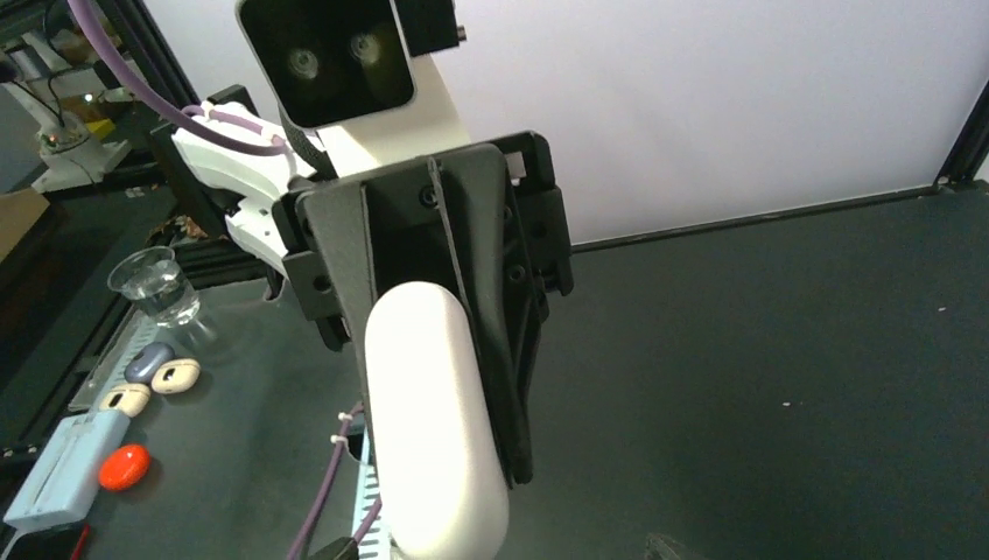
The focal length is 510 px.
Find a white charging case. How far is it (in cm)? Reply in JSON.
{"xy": [441, 478], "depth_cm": 10.0}
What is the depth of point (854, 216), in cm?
67.7
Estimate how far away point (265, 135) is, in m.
0.379
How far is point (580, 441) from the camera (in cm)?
50.8
